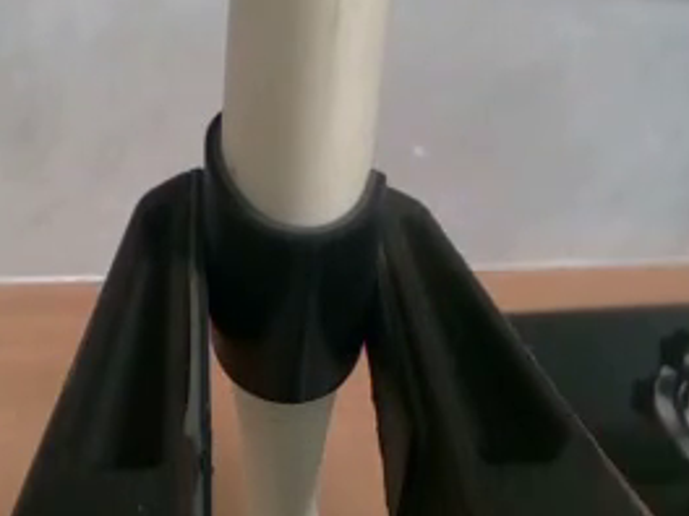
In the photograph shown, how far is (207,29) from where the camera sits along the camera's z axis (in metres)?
0.657

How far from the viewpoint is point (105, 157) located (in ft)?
2.314

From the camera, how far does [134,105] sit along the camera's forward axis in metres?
0.683

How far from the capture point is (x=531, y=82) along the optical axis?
2.284 ft

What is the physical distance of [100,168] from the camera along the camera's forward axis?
27.89 inches

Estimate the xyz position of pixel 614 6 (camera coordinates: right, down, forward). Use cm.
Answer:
(20.2, -19.3, 68.4)

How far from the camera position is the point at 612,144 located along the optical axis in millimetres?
748

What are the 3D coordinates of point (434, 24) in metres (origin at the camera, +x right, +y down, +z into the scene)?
(0.064, -0.175, 0.652)

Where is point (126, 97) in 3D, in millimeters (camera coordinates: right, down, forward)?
(-179, -131, 677)

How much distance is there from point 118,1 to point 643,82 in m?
0.423

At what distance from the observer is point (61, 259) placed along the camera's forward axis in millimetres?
745

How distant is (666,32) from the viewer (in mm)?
709

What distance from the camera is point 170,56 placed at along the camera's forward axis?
669mm
